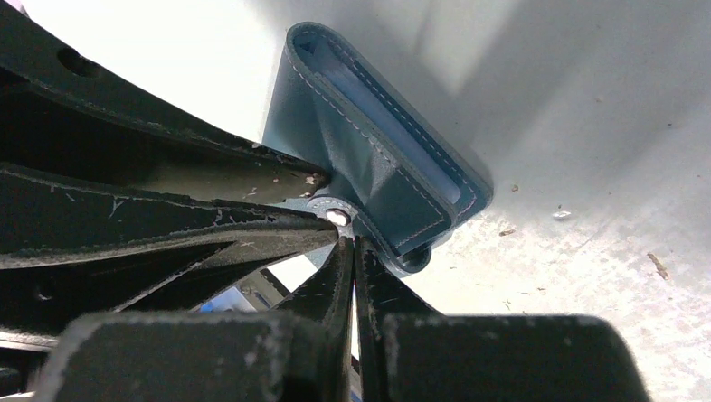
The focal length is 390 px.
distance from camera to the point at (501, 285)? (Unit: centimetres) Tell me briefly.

Close to 13.2 cm.

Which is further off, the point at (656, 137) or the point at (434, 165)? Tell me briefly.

The point at (434, 165) is the more distant one.

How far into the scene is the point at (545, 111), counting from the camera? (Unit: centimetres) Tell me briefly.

I'd estimate 8.7 cm.

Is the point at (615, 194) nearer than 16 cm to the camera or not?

Yes.

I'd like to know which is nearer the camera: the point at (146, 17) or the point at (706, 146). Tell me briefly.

The closer one is the point at (706, 146).

